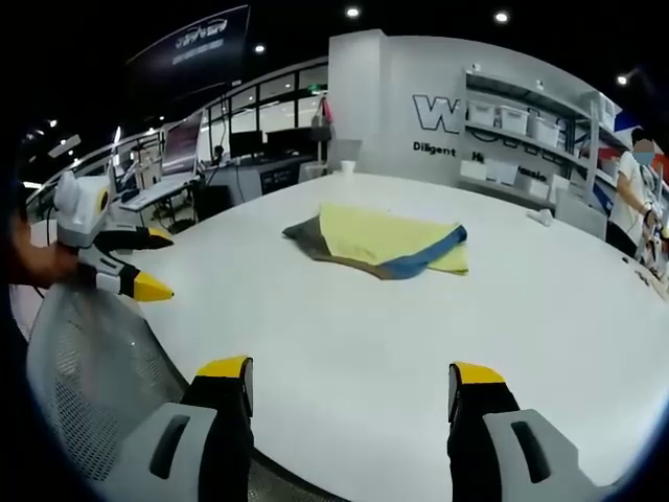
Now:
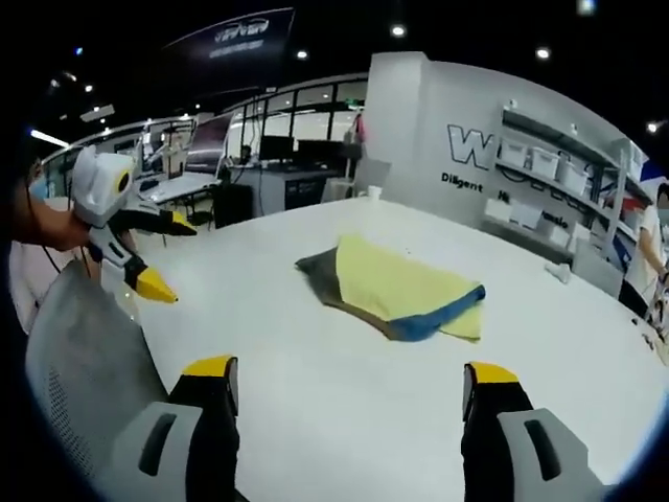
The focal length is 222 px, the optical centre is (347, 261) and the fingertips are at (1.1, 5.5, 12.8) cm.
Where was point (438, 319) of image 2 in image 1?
[424, 258]
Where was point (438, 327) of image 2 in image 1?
[426, 265]
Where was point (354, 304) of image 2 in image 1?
[343, 256]
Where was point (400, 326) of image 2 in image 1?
[389, 267]
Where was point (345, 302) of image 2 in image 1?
[334, 255]
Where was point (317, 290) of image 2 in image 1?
[305, 250]
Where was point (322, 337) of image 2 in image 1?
[317, 286]
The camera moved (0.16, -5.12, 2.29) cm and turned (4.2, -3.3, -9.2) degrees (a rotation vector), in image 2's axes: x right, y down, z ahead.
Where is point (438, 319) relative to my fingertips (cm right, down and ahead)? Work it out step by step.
In image 1: (424, 258)
Lens distortion: too large to triangulate
Depth by eye ≈ 33.3 cm
Right of the camera ≈ 14.9 cm
Down from the camera ≈ 9.5 cm
From the fingertips = (right, down, depth) - fingertips = (14.9, 9.5, 33.3) - (1.1, 5.5, 12.8) = (13.8, 4.0, 20.5) cm
Between the fingers? no
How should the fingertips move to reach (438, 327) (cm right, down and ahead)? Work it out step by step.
In image 1: (426, 265)
Lens distortion: too large to triangulate
Depth by eye ≈ 31.9 cm
Right of the camera ≈ 14.4 cm
Down from the camera ≈ 10.5 cm
From the fingertips = (right, down, depth) - fingertips = (14.4, 10.5, 31.9) - (1.1, 5.5, 12.8) = (13.3, 5.0, 19.1) cm
Between the fingers? no
